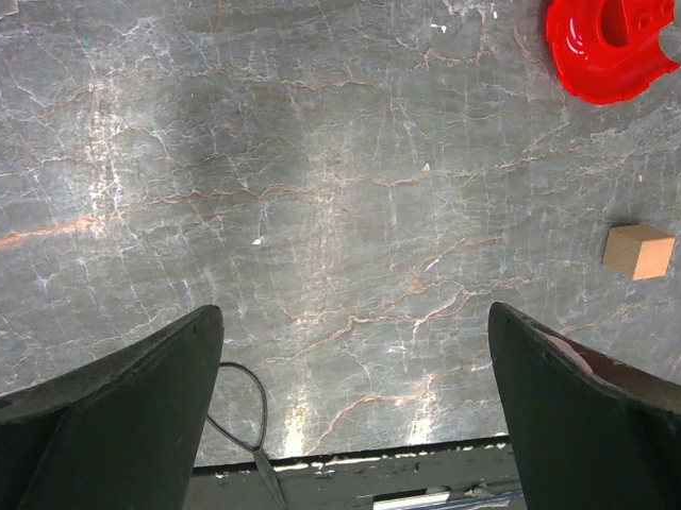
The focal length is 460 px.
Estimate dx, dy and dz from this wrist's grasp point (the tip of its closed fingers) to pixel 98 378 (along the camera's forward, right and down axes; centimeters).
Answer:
(-6.1, -5.0, 0.4)

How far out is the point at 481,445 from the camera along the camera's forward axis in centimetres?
37.6

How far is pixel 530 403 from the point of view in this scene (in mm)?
110

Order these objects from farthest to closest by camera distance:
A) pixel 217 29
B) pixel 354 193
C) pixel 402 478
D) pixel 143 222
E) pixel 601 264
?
pixel 402 478
pixel 601 264
pixel 354 193
pixel 143 222
pixel 217 29

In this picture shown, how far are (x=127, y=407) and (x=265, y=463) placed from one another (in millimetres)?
255

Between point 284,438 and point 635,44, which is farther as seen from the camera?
point 284,438

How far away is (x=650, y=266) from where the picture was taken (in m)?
0.309

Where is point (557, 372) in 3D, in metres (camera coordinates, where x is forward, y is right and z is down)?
(0.094, 0.045, 0.025)

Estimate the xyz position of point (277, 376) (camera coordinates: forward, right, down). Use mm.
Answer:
(295, -40, 78)

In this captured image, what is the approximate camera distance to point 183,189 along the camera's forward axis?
0.238 m

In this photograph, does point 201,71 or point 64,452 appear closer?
point 64,452

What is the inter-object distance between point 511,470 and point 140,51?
1.363ft

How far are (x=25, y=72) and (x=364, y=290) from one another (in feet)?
0.660

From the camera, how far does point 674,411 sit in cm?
6.1

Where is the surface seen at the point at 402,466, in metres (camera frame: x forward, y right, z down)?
(0.359, 0.049, 0.167)

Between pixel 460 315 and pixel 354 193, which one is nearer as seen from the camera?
pixel 354 193

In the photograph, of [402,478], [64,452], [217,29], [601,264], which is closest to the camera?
[64,452]

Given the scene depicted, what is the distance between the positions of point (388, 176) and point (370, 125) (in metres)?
0.031

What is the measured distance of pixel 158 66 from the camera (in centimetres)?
21.5

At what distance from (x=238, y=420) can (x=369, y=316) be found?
0.108 metres

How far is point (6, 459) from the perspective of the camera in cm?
5.9

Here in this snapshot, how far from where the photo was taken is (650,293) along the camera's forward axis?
363 mm

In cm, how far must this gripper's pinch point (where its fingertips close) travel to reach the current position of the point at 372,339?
16.1

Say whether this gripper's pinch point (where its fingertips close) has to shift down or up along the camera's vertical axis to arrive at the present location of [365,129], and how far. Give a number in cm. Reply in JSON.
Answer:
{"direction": "up", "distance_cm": 8.8}

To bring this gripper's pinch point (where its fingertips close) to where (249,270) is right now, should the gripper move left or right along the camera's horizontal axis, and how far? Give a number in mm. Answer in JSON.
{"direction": "left", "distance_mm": 56}

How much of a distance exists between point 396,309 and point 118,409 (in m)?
0.230

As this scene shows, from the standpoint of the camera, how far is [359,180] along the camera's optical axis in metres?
0.261
